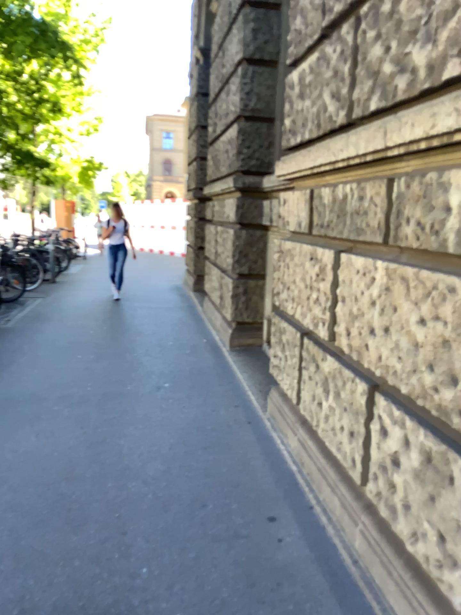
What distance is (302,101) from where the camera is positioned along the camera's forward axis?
2.92 meters

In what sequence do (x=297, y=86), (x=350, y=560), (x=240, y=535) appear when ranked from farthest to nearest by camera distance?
(x=297, y=86), (x=240, y=535), (x=350, y=560)

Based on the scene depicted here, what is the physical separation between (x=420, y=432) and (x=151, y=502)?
149 cm

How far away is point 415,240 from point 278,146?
132 inches

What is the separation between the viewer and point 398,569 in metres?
1.81

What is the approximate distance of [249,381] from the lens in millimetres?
4324

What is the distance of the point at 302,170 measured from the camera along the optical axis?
2.79 meters

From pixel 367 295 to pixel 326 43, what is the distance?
1357mm

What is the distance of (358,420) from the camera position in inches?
84.2

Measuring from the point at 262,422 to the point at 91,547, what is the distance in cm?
158

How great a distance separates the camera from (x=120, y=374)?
4539mm

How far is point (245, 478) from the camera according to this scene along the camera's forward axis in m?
2.82

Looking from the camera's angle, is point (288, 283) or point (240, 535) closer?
point (240, 535)

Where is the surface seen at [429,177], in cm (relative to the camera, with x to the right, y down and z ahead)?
(62, -40, 159)

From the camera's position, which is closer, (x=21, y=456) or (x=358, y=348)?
(x=358, y=348)

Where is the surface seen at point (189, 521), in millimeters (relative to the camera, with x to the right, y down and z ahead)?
(-200, 1030, 2428)

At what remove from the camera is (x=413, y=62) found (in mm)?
1708

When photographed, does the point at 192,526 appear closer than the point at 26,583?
No

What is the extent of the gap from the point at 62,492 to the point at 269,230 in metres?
2.95

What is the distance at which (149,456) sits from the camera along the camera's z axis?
3051 millimetres

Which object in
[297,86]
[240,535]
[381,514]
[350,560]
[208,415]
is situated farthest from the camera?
[208,415]

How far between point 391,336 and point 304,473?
1191mm

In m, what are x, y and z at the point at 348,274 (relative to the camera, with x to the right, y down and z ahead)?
(0.51, -0.14, 2.23)
